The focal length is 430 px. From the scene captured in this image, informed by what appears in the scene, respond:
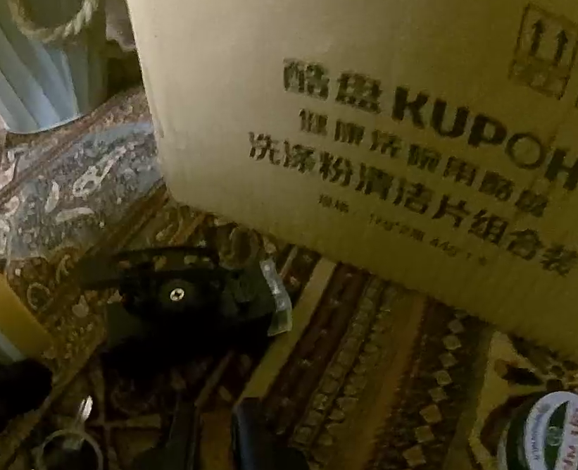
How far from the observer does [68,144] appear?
27.4cm

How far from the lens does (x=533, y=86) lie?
10.5cm

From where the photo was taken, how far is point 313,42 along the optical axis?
0.425 feet

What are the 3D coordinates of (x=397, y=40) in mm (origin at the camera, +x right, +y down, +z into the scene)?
(33, -58, 117)

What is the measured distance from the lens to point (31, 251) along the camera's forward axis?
199 millimetres

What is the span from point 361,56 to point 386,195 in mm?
53

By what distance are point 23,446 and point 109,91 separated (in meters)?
0.285

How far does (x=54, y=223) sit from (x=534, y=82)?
230 millimetres

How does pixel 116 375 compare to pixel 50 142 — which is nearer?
pixel 116 375

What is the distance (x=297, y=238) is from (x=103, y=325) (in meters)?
0.095

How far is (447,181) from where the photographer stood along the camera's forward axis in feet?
0.465

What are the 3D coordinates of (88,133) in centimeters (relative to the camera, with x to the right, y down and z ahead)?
(-13.9, -7.7, 28.3)

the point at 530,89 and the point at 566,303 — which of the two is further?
the point at 566,303

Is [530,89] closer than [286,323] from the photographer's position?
Yes

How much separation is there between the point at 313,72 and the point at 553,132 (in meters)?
0.078

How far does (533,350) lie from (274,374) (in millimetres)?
119

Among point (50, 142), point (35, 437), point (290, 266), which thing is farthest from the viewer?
point (50, 142)

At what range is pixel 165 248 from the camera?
0.147 m

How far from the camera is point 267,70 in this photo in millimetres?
144

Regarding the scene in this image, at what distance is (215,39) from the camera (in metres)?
0.143

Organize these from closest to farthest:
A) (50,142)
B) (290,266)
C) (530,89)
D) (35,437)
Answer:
(530,89) → (35,437) → (290,266) → (50,142)

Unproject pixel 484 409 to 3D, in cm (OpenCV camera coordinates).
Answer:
(8.1, 6.5, 15.2)

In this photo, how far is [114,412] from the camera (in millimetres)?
143
